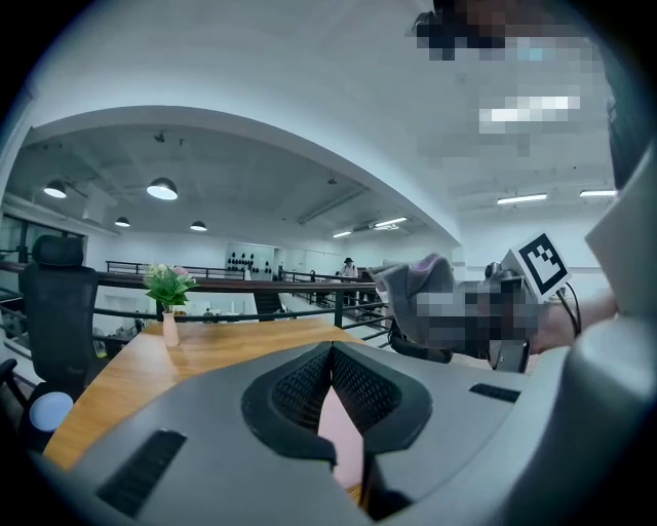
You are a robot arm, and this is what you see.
Give me the range from the camera to the spot at pixel column 199, row 223. That's 3.77m.
How far from the camera would you say the spot at pixel column 458, row 177 is? Estimated at 2.57m.
Which sits further from the lens, the spot at pixel column 331, row 134 or the spot at pixel column 324, row 188? It's the spot at pixel column 324, row 188.
Which is at a greater distance from the camera, the spot at pixel column 315, row 179 or the spot at pixel column 311, row 123? Farther: the spot at pixel column 315, row 179
What's the depth of the spot at pixel column 369, row 310 in this frame? About 3.27m.
